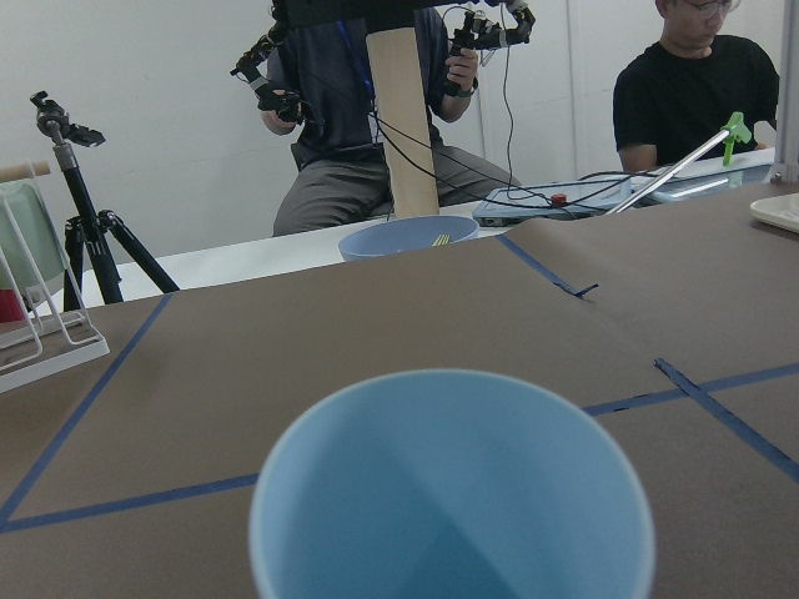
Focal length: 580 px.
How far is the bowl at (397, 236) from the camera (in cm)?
83.0
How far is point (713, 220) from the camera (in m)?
0.644
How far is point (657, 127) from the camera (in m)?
1.619
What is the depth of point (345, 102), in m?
1.606
